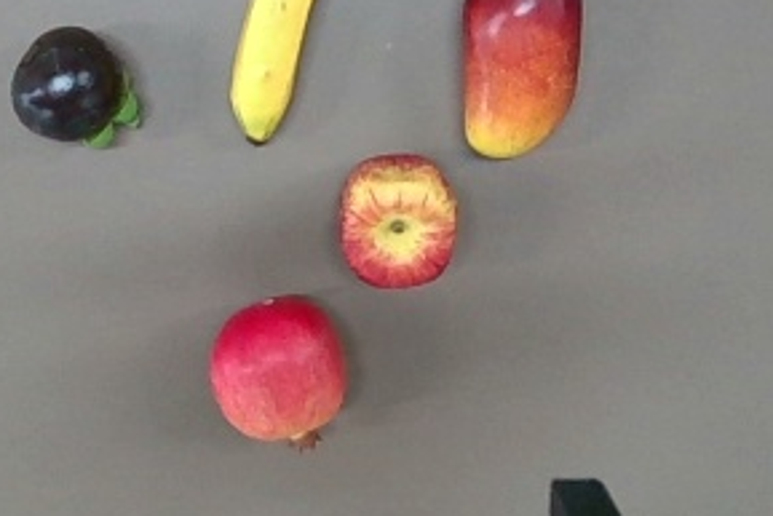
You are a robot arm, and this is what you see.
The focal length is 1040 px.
**How about the apple, does it exceed 6 in across? (Y/N)**
N

**Say the depth of the apple.**
22 in

